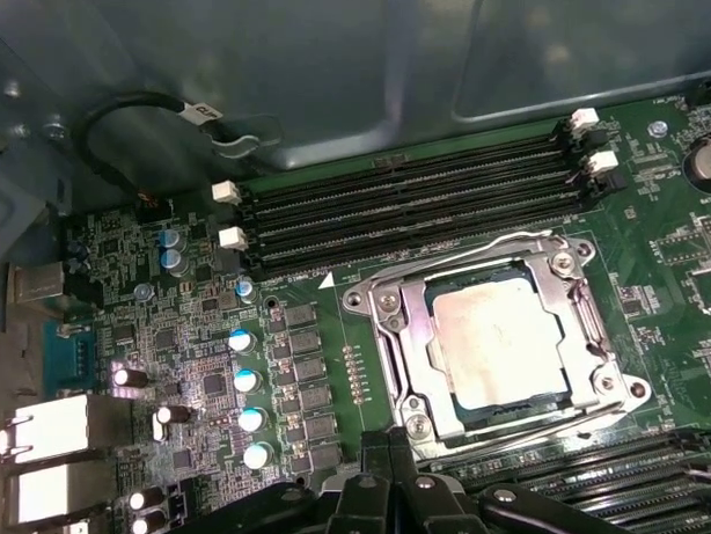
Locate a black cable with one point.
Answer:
[140, 100]

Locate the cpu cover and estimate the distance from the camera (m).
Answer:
[587, 339], 0.167 m

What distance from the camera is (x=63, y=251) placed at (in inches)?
7.37

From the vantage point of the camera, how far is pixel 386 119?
0.612 feet

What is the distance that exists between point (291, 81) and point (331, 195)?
0.163 ft

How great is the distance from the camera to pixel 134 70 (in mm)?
138

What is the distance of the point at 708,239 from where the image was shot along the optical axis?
0.603 ft

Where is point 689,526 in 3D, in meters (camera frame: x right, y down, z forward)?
(0.109, 0.085, 0.147)

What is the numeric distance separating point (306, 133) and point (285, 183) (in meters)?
0.02

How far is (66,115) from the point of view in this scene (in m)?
0.14

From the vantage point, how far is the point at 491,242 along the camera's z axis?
7.16 inches

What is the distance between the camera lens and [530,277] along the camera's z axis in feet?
0.58

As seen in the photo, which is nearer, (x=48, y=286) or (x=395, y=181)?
(x=48, y=286)

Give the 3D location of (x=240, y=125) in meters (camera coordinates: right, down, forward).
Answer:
(-0.043, -0.053, 0.173)

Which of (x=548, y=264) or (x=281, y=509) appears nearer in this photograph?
(x=281, y=509)

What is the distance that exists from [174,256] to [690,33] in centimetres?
21.5

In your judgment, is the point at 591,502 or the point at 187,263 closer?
the point at 591,502

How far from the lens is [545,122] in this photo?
7.92 inches

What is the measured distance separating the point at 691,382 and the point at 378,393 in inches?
4.56
